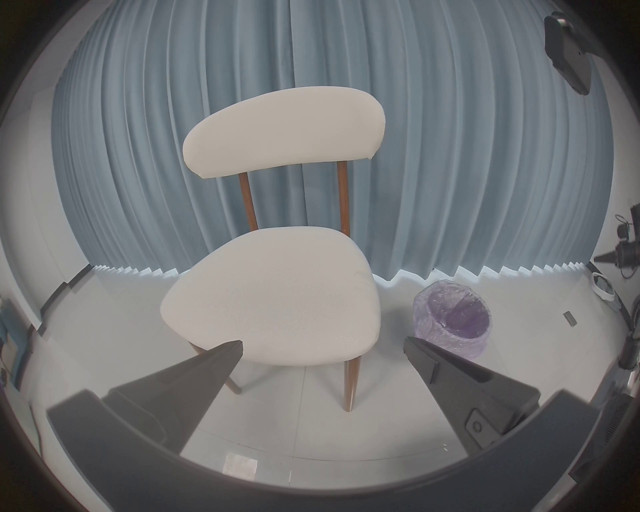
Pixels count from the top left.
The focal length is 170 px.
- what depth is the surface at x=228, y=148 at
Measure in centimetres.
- 32.7 centimetres
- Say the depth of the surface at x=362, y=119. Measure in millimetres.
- 271 millimetres
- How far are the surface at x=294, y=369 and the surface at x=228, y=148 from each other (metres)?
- 0.714 metres
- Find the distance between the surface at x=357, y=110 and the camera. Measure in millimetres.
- 263 millimetres
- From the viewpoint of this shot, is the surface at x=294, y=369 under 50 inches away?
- yes
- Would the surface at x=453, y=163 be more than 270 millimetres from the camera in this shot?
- yes
